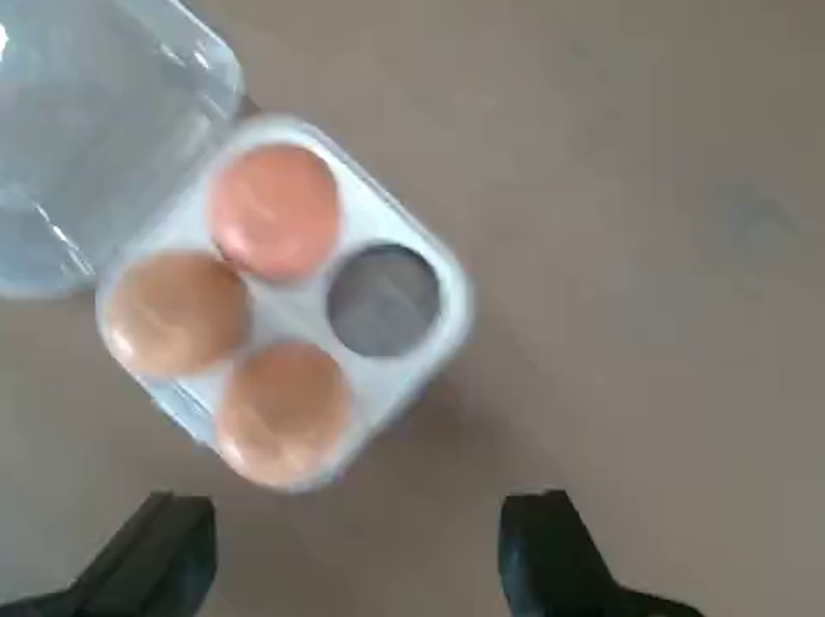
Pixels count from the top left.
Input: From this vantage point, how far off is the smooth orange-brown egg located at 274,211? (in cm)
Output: 19.4
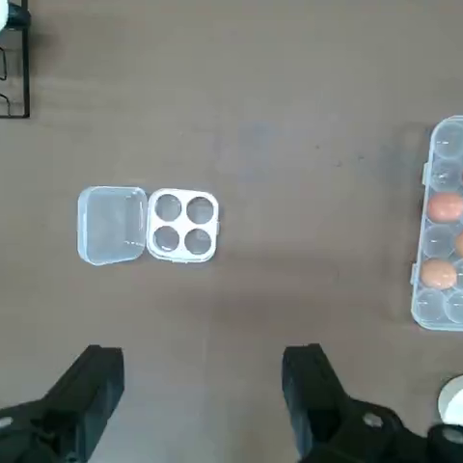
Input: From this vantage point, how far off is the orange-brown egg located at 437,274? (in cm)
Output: 52.3
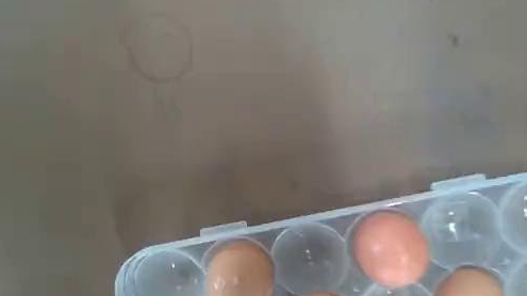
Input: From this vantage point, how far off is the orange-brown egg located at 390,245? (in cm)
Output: 23.7
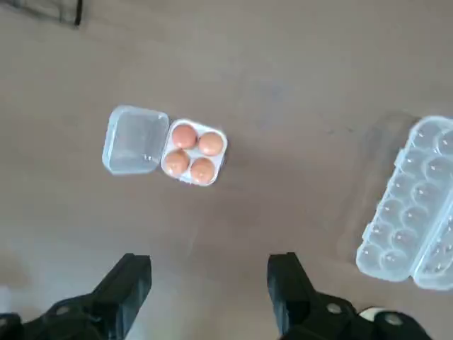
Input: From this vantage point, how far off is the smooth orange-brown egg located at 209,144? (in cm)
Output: 46.0
